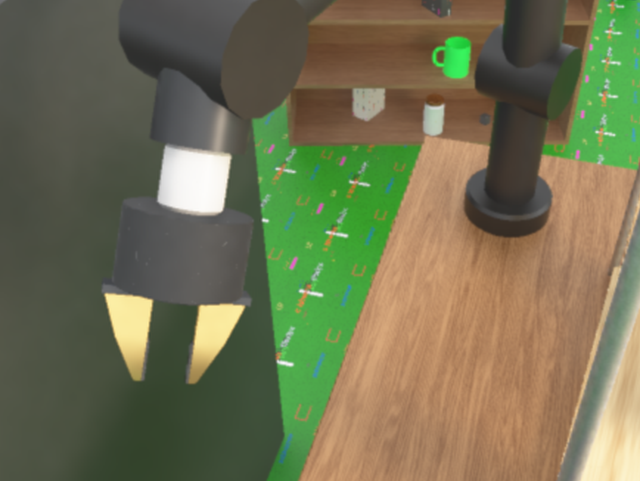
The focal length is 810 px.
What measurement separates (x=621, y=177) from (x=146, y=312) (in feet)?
2.363

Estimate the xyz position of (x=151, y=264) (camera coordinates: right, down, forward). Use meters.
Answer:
(-0.102, 0.015, 0.500)

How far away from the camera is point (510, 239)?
3.133 ft

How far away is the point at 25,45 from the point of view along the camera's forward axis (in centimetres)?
67.3

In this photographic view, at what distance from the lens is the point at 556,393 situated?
79.1 centimetres

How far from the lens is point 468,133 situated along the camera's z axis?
253.4cm

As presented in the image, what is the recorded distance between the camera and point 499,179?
0.930m

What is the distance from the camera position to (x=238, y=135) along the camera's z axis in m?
0.510

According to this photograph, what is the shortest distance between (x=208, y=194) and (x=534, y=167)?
0.512 meters

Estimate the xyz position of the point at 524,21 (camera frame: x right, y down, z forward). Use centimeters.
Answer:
(20.0, -21.5, 78.3)

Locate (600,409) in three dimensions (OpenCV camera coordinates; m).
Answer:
(0.118, 0.071, 0.335)

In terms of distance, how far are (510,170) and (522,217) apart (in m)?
0.060

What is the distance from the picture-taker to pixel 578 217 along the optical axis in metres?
0.980

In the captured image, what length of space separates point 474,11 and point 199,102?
1925 millimetres

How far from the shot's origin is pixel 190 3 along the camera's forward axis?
479 mm

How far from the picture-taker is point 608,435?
1.432 feet
